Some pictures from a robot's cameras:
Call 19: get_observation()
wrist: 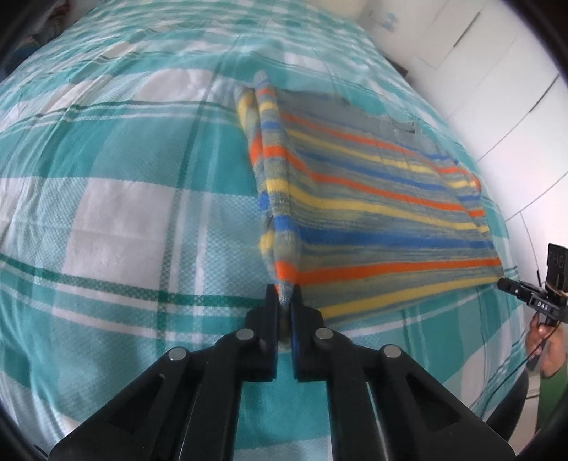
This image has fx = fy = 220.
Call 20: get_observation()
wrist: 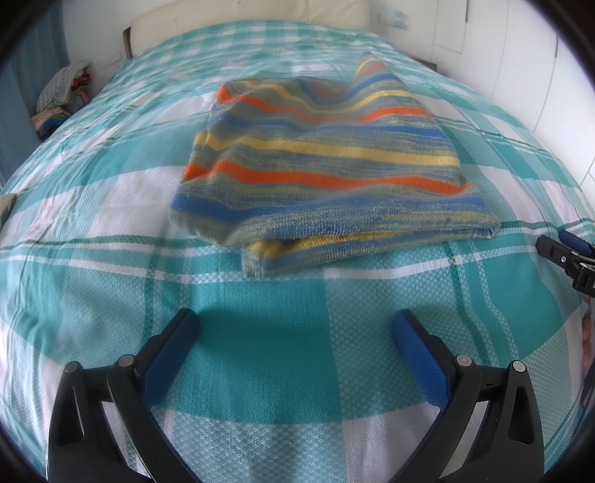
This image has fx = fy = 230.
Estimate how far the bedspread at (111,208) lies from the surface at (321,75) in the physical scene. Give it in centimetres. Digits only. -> 32.3
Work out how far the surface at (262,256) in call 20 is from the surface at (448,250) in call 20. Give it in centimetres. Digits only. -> 9.7
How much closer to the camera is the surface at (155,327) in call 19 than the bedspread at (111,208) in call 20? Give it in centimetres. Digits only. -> 3.7
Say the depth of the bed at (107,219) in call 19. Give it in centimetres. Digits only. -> 10.3
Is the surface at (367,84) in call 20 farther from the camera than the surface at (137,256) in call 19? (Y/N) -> Y
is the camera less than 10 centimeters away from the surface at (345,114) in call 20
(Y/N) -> N
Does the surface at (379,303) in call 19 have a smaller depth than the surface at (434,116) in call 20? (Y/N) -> Y
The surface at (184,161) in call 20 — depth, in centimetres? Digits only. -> 15.5
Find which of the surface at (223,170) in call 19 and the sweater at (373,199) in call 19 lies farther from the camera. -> sweater at (373,199) in call 19
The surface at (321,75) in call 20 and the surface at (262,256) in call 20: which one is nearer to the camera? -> surface at (262,256) in call 20
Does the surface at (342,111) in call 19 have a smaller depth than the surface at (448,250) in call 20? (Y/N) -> N
